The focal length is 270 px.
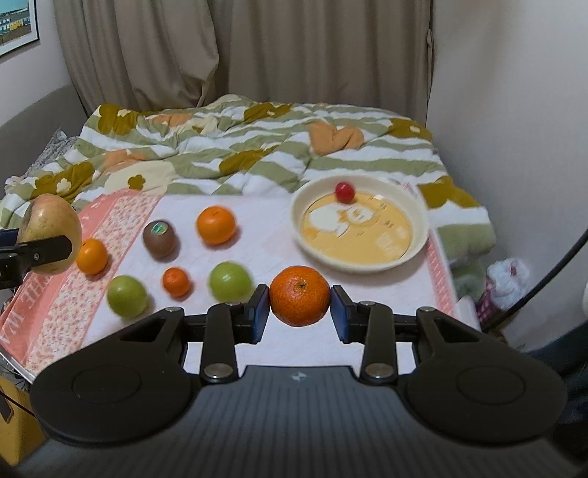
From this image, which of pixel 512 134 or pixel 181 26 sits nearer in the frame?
pixel 512 134

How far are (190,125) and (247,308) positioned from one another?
3.834 feet

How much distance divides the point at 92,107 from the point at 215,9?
101.4 cm

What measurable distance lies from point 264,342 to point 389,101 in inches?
59.69

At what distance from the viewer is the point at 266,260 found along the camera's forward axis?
0.36 m

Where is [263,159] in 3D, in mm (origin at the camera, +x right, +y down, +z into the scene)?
(-105, -205, 826)

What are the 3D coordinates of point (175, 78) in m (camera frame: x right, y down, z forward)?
(-0.675, -0.818, 1.252)

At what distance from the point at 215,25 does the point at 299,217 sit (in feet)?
4.28

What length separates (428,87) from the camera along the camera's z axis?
1.18 m

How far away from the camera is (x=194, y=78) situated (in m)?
1.23

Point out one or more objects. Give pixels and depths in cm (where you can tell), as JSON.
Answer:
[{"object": "black cable", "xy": [544, 279]}, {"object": "small mandarin", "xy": [299, 296], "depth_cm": 12.7}, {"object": "cream oval dish", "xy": [362, 263]}, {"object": "apple", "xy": [51, 218]}, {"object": "kiwi", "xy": [160, 240], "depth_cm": 35.1}, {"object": "rumpled green-striped blanket", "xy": [257, 147]}]

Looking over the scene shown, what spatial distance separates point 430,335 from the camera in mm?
71

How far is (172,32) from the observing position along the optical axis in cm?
103.8

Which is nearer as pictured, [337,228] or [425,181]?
[337,228]

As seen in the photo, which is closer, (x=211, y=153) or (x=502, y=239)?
(x=502, y=239)

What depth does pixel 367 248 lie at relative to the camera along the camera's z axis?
368mm

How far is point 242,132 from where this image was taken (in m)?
1.05

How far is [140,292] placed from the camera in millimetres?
285
